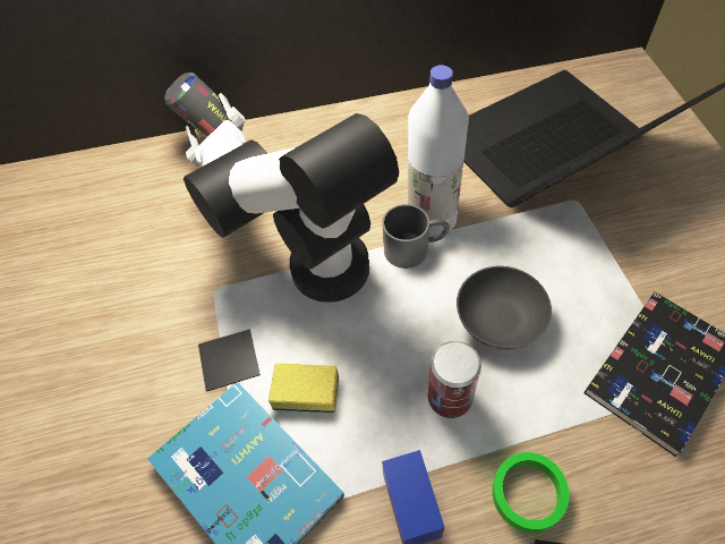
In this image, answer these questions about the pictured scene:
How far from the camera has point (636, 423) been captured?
81.2 centimetres

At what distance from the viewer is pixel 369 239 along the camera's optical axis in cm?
103.4

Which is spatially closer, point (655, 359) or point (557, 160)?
point (655, 359)

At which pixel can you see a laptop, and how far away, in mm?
(548,135), 1132 mm

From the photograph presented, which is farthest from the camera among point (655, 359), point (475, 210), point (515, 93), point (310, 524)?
point (515, 93)

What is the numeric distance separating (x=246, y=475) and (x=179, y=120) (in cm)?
71.4

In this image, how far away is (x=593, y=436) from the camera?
0.820m

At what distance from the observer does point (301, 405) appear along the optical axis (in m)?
0.845

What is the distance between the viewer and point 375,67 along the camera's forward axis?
3.870 feet

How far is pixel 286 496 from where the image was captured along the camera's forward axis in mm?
782

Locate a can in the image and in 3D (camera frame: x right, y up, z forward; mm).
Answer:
(453, 379), at (117, -137, 750)

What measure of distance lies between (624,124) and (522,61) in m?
0.259

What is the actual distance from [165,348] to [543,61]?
0.957 m

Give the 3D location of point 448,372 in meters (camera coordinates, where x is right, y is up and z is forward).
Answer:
(0.110, -0.129, 0.756)

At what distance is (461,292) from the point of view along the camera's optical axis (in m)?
0.916

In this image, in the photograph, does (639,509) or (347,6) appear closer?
(639,509)

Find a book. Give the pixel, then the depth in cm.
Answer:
[664,373], 84.3 cm

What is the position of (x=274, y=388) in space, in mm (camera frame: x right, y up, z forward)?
(-124, -165, 853)

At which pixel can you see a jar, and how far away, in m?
(196,103), 1.033 m

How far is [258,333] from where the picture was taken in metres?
0.942

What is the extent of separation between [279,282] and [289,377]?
0.629 feet
